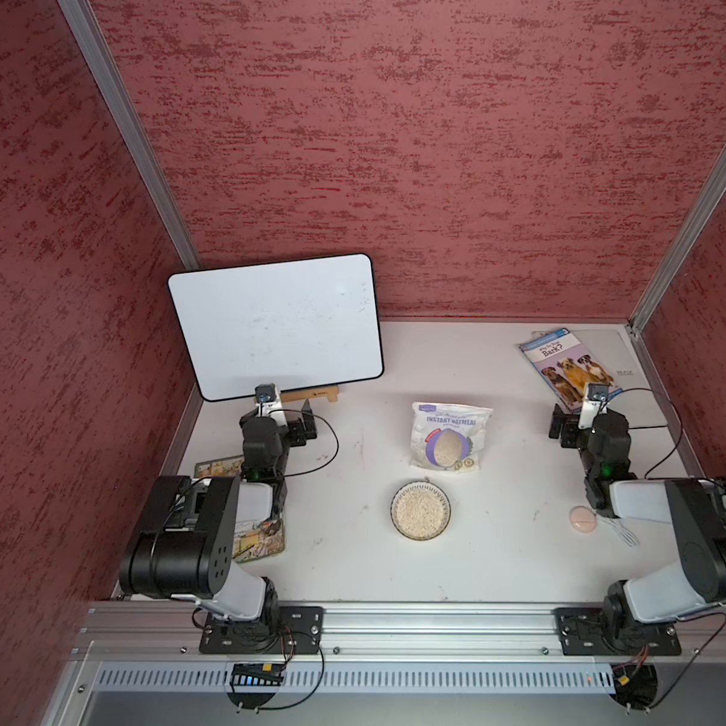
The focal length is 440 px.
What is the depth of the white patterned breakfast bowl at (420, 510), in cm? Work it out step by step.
Physical span ≈ 11.4 cm
Endpoints: (404, 484), (436, 536)
Span in pixels = √((436 − 404)² + (536 − 484)²) = 61 px
Depth = focal length × physical span / span in pixels = 440 × 11.4 / 61 = 82.2 cm
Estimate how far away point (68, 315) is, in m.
0.717
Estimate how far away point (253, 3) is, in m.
0.718
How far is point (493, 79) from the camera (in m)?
0.797
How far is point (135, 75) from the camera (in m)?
0.804
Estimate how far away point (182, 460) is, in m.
0.961
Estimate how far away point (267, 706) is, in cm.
68.8
